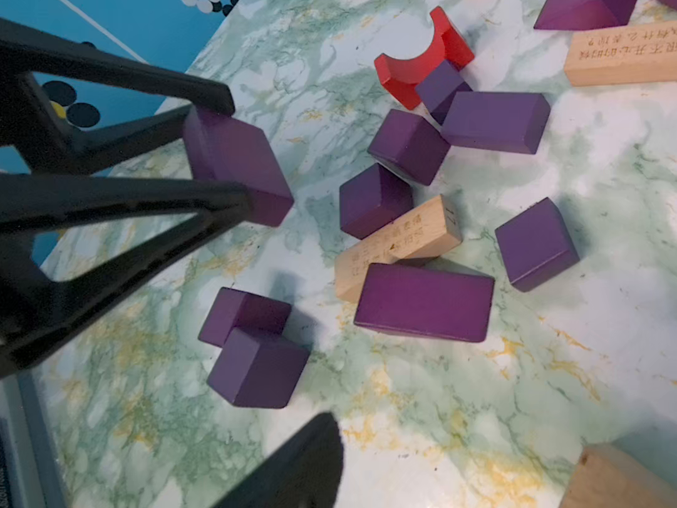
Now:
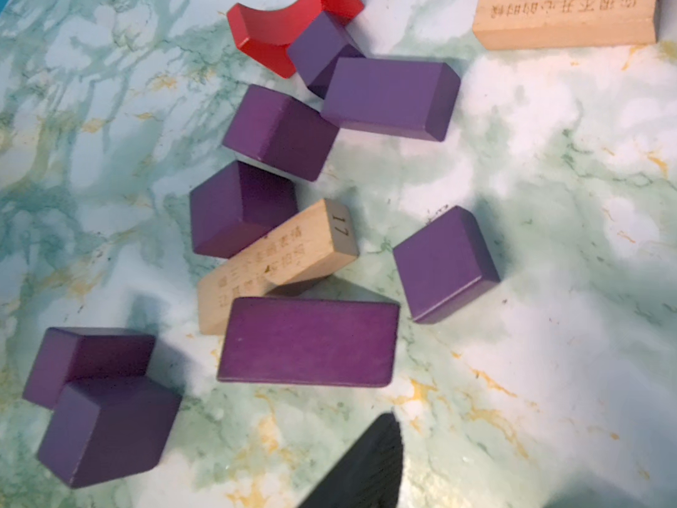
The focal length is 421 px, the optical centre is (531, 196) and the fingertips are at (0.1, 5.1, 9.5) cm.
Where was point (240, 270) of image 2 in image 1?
[370, 248]
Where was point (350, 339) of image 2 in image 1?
[455, 301]
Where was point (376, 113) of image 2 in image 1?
[484, 131]
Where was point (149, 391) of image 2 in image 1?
[288, 343]
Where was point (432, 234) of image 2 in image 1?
[527, 218]
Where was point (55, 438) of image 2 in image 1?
[221, 368]
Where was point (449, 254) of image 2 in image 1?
[540, 233]
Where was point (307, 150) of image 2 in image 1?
[427, 160]
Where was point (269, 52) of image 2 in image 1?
[402, 89]
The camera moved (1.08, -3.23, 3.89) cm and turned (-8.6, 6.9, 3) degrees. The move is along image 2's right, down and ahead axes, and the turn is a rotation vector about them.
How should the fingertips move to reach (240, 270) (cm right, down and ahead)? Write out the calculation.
In image 1: (370, 248)
Lens distortion: small
Corrected for the turn = (370, 248) rotated by (8.6, -6.9, -3) degrees = (312, 196)
Disparity in y = 196 - 270 = -74 px
Pixels from centre = 196 - 196 = 0 px
Depth = (focal length * move down - pixels from centre * move ahead) / disparity = (421 * (-3.23) - 0 * 3.89) / (-74) = (-1359.83 - 0) / (-74) = -1359.83 / (-74) = 18.4 cm
Right of the camera: about -12.8 cm
Down from the camera: about 3.0 cm
From the fingertips = (right, down, depth) - fingertips = (-12.8, 3.0, 18.4) - (0.1, 5.1, 9.5) = (-12.9, -2.1, 8.9) cm
If I closed now, would that point be between the fingertips? no
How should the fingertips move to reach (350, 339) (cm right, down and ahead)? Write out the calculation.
In image 1: (455, 301)
Lens distortion: small
Corrected for the turn = (455, 301) rotated by (8.6, -6.9, -3) degrees = (408, 243)
Disparity in y = 243 - 339 = -96 px
Pixels from centre = 243 - 196 = 47 px
Depth = (focal length * move down - pixels from centre * move ahead) / disparity = (421 * (-3.23) - 47 * 3.89) / (-96) = (-1359.83 - 182.83) / (-96) = -1542.66 / (-96) = 16.1 cm
Right of the camera: about -7.0 cm
Down from the camera: about 5.1 cm
From the fingertips = (right, down, depth) - fingertips = (-7.0, 5.1, 16.1) - (0.1, 5.1, 9.5) = (-7.1, 0.0, 6.6) cm
If I closed now, would that point be between the fingertips? no
